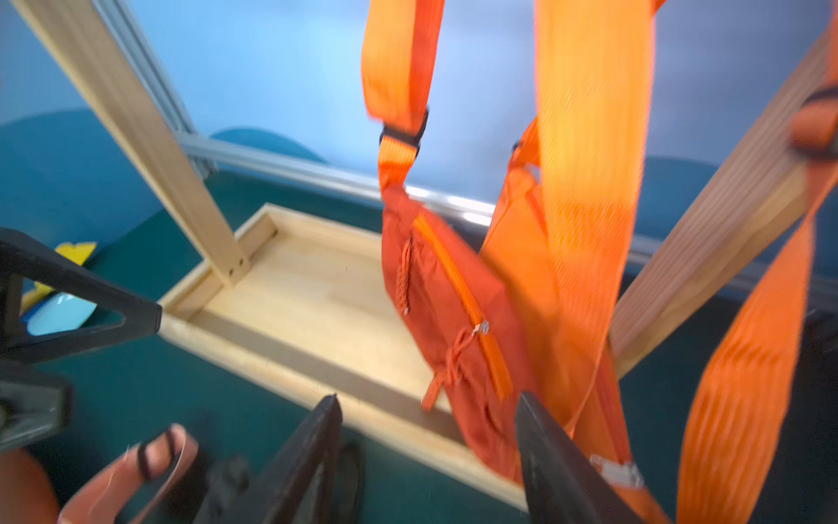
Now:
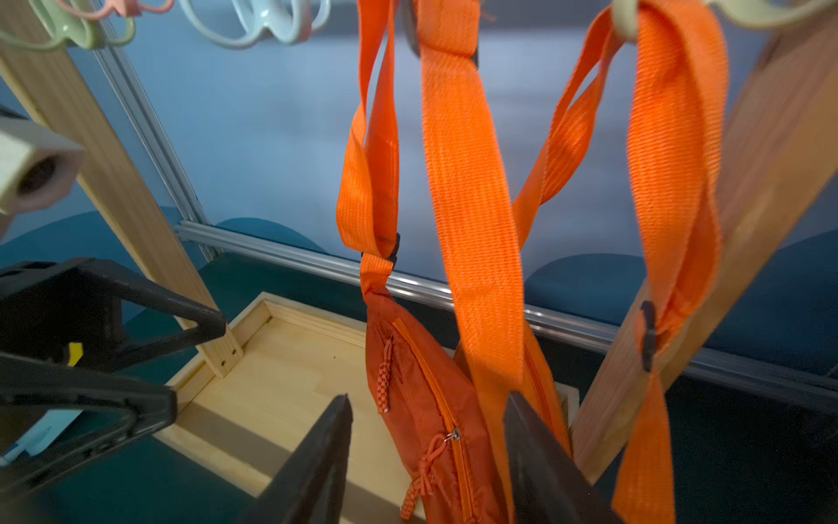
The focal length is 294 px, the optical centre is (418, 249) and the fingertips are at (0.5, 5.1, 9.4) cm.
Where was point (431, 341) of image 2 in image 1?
[456, 238]
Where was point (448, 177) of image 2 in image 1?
out of view
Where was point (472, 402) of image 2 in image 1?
[501, 296]
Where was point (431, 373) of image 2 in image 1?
[456, 269]
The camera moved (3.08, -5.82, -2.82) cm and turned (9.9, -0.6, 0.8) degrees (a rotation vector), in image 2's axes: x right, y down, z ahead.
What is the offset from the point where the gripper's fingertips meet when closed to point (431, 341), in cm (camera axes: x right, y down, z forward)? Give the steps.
Same point in image 1: (456, 238)
Lens distortion: small, but non-square pixels can throw off triangulation
Depth by eye ≈ 35.4 cm
Right of the camera ≈ 1.6 cm
Down from the camera ≈ 10.4 cm
Offset = (right, down, depth) - fingertips = (1.6, 10.4, 35.4) - (0.5, 5.1, 9.4) = (1.1, 5.3, 26.0) cm
Between the fingers? no
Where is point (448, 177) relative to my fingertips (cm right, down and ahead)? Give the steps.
Same point in image 1: out of view, so can't triangulate
Depth by eye ≈ 13.6 cm
Right of the camera ≈ 1.4 cm
Down from the camera ≈ -3.1 cm
Offset = (right, down, depth) - fingertips = (1.4, -3.1, 13.6) - (0.5, 5.1, 9.4) = (0.9, -8.2, 4.2) cm
Between the fingers? no
